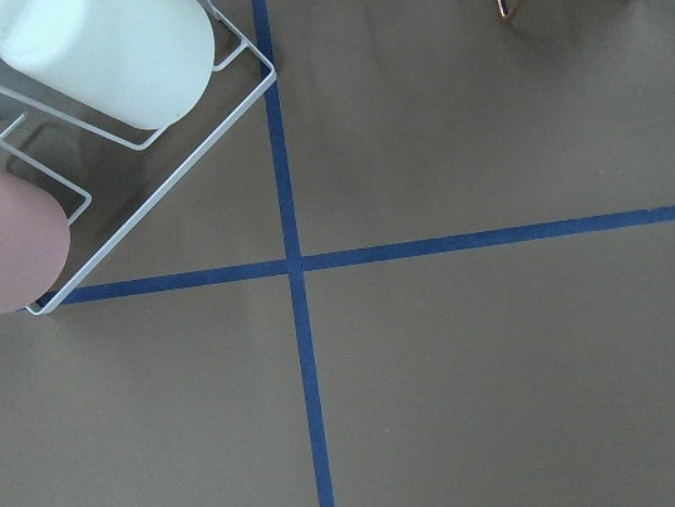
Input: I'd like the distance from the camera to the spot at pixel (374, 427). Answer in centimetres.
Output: That's 38 cm.
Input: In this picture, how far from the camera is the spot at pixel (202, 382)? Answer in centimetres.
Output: The spot at pixel (202, 382) sits about 39 cm away.
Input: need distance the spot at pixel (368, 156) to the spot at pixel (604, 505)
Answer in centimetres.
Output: I'd say 27 cm.
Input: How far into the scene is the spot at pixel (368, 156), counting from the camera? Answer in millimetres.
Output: Somewhere near 387 mm.
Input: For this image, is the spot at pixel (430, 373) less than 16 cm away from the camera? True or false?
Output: False.
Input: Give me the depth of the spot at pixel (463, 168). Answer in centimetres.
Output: About 39 cm.
